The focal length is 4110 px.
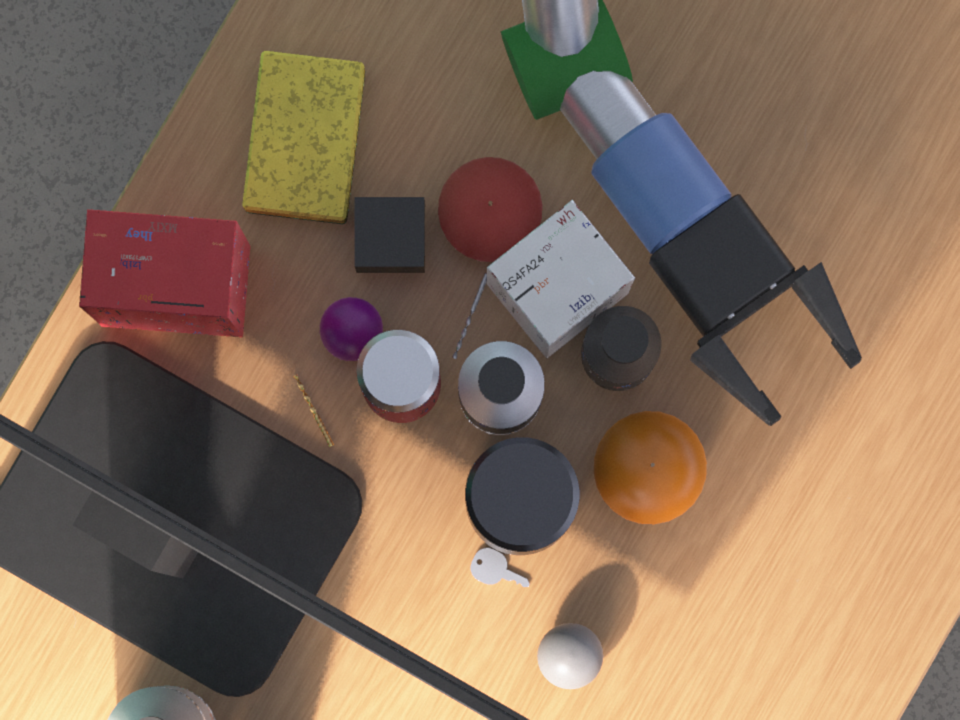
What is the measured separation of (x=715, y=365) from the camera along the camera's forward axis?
2662 millimetres

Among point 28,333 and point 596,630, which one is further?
point 28,333

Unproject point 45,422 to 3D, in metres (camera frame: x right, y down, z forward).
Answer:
(-0.291, 0.042, 2.754)

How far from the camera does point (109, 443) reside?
275.3 cm

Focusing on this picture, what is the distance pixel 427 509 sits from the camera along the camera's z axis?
2760 millimetres

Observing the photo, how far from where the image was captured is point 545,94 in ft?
8.810

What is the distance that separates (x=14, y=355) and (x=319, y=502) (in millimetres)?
770

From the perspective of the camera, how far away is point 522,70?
2679mm

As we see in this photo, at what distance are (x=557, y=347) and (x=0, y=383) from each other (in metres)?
0.852

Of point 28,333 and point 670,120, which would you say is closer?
point 670,120

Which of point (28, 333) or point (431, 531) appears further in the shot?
point (28, 333)

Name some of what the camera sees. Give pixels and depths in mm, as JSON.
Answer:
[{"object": "box", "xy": [559, 279], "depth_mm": 2649}]

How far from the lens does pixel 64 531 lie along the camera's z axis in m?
2.749

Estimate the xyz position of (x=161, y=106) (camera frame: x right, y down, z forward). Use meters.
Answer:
(-0.269, -0.214, 3.474)

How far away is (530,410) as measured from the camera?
2.662 meters

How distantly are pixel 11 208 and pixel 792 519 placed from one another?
960 millimetres

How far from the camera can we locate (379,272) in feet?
9.083

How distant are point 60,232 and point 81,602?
775 mm
